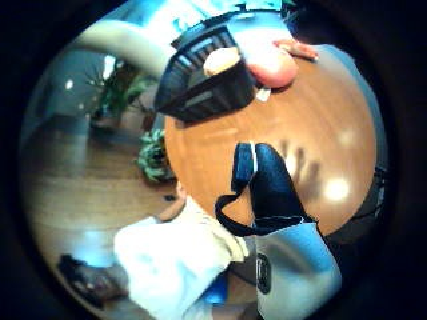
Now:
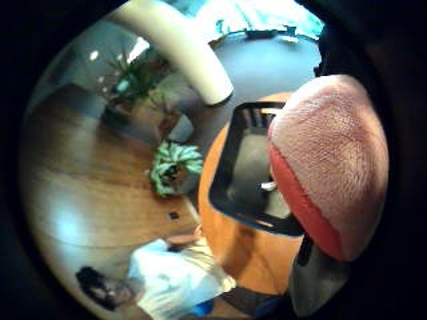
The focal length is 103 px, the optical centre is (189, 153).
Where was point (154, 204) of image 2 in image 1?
[147, 190]
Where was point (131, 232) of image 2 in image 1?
[124, 216]
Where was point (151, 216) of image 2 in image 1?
[145, 201]
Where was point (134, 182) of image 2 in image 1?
[125, 174]
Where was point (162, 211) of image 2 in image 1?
[156, 195]
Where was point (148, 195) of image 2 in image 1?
[141, 183]
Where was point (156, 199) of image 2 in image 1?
[149, 185]
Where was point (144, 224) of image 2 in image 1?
[138, 208]
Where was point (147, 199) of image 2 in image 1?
[139, 186]
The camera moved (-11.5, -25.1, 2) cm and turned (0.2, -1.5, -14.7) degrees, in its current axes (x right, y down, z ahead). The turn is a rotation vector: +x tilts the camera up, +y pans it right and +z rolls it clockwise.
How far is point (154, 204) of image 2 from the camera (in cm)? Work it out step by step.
Match in image 1: (147, 190)
Lens distortion: too large to triangulate
Estimated depth ≈ 91.5 cm
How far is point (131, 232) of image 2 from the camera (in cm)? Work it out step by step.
Match in image 1: (124, 216)
Lens distortion: too large to triangulate
Estimated depth ≈ 54.1 cm
